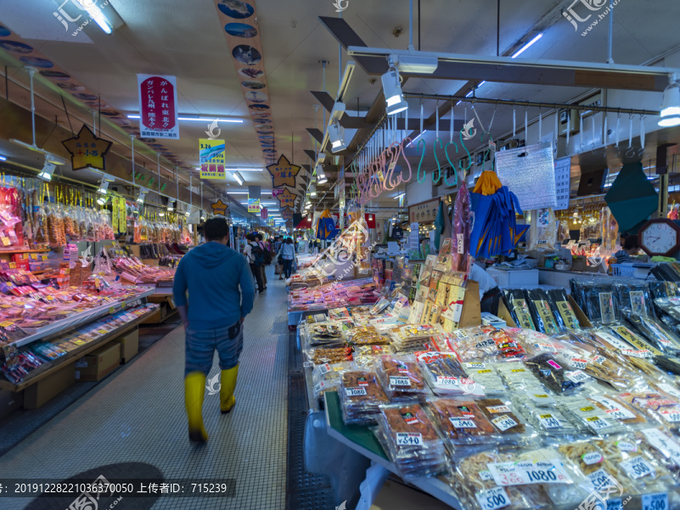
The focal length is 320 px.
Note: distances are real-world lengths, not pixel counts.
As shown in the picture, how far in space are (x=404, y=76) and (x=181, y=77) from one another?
4.37m

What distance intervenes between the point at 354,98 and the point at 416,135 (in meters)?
1.66

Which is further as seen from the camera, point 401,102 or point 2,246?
point 2,246

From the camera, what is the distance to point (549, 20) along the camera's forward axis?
3.82 meters

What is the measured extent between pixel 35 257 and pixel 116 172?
3.08 m

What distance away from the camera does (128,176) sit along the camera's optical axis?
7767 millimetres

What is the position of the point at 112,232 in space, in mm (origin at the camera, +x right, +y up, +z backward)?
(-4615, 466, -6533)

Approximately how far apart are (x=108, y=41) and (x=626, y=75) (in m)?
5.98

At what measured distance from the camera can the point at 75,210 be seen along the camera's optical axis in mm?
5607

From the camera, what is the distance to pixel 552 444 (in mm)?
1293

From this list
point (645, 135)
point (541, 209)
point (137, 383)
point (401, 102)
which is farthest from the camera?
point (645, 135)

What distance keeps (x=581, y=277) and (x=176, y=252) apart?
10169 mm

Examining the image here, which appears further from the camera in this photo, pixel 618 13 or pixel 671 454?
pixel 618 13

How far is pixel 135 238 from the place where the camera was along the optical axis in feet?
26.4

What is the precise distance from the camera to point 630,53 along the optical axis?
4.30m

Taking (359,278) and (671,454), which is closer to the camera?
(671,454)

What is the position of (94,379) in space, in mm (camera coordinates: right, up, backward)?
(-3022, -1538, -3969)

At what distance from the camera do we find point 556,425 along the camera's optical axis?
1.35 m

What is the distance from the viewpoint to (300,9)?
373cm

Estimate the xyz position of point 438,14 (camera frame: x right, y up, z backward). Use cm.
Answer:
(118, 286, -381)

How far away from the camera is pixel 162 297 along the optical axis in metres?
6.74

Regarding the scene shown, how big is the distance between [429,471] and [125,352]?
15.8ft

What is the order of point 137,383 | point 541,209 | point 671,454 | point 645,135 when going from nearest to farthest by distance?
point 671,454, point 541,209, point 137,383, point 645,135
